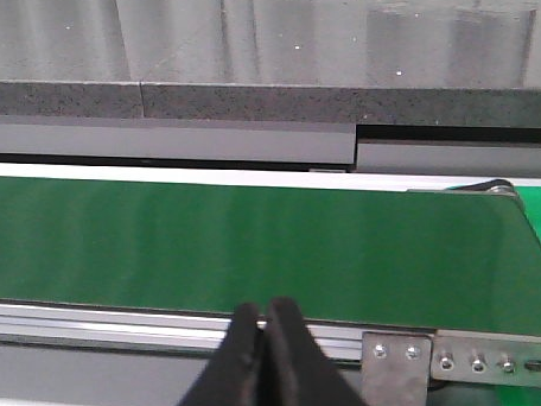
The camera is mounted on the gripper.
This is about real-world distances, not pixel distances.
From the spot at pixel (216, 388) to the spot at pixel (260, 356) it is 1.1 centimetres.
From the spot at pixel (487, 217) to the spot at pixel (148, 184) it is 24.2 centimetres.
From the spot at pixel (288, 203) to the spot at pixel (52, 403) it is 19.4 centimetres.
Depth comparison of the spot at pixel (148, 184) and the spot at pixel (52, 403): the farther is the spot at pixel (148, 184).
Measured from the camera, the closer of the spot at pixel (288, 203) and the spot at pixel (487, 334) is the spot at pixel (487, 334).
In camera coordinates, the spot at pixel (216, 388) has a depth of 8.2 centimetres.
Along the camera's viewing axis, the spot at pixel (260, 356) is 9.1 centimetres out.
